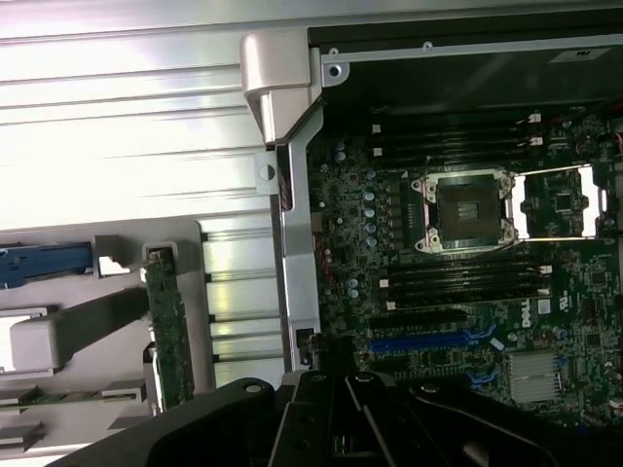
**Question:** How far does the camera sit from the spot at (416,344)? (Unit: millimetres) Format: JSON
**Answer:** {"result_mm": 353}

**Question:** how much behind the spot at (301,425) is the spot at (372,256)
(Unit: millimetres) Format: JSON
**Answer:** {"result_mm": 270}

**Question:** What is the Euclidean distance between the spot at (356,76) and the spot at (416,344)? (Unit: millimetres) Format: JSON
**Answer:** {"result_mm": 242}

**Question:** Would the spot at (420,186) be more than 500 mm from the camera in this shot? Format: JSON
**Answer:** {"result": false}

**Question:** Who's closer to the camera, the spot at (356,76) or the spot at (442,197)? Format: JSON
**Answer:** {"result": "spot at (356,76)"}

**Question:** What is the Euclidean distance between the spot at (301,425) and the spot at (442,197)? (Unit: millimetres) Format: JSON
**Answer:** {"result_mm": 305}

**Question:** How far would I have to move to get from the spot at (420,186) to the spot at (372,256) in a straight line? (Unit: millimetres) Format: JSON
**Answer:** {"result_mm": 77}

